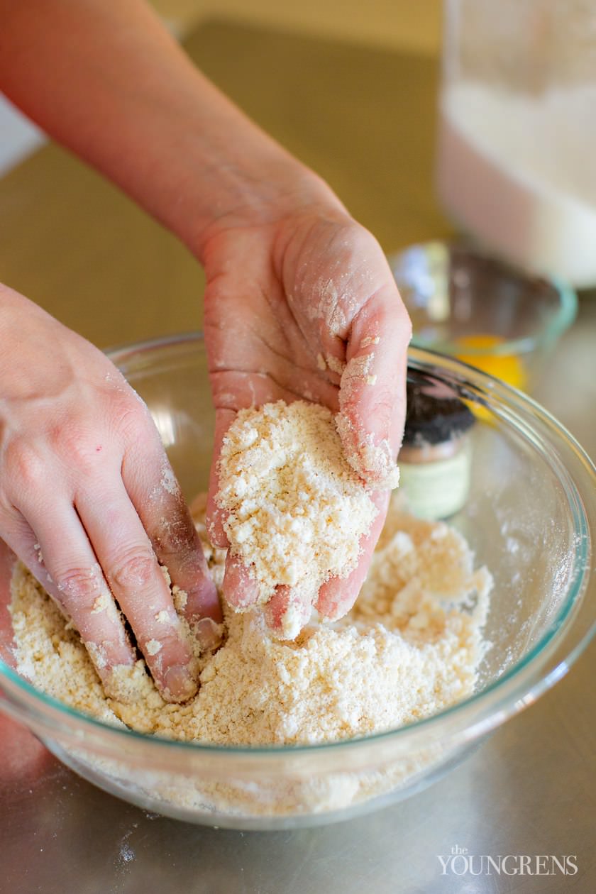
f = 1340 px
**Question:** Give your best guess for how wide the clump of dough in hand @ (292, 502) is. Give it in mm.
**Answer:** 61 millimeters

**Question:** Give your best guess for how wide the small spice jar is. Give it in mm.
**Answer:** 36 millimeters

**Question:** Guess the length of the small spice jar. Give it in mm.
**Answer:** 72 millimeters

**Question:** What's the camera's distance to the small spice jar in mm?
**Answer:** 677 millimeters

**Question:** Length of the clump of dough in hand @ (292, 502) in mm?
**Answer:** 99 millimeters

